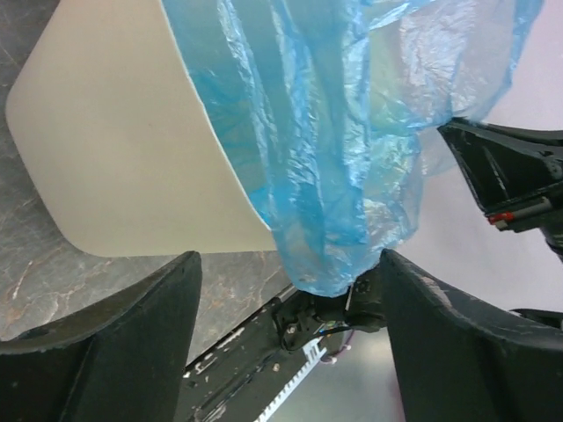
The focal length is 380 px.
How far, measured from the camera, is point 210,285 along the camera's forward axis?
46.5 centimetres

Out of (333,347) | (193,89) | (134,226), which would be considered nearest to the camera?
(193,89)

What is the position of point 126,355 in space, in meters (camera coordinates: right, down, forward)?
(-0.034, 0.032, 0.084)

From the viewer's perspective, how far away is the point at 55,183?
0.296m

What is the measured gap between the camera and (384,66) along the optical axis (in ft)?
0.886

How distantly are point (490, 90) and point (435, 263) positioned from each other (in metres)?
0.571

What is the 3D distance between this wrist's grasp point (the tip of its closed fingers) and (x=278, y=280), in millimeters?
411

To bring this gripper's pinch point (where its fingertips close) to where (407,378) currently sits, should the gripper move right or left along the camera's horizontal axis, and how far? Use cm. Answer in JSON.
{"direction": "right", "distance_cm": 3.5}

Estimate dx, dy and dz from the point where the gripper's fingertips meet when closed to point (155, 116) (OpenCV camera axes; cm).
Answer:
(-6.3, -6.4, 3.3)

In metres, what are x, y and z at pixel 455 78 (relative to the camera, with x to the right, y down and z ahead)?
(0.129, -0.098, 0.276)

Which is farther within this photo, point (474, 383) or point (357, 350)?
point (357, 350)

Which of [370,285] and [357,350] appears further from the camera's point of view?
[357,350]

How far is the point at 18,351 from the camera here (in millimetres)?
59

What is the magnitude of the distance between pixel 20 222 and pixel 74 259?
54 millimetres

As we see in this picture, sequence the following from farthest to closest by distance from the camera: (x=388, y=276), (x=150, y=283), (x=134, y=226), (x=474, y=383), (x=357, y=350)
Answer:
(x=357, y=350) → (x=134, y=226) → (x=388, y=276) → (x=150, y=283) → (x=474, y=383)

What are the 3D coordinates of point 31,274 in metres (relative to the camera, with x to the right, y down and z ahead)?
(-0.215, 0.055, 0.330)

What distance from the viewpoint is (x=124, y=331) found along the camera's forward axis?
0.084 m

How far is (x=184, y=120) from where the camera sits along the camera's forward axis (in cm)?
16.9

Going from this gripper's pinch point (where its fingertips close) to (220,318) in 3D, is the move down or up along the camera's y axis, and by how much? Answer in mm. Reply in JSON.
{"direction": "down", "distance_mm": 113}

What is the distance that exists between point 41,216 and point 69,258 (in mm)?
44

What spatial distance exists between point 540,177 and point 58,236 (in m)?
0.410

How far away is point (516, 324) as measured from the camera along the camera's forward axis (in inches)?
3.01

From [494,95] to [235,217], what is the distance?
0.230m

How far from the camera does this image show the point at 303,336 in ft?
1.826

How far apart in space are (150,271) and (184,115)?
0.283 m

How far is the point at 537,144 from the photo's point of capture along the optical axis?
28.5 cm

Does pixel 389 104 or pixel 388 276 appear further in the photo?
pixel 389 104
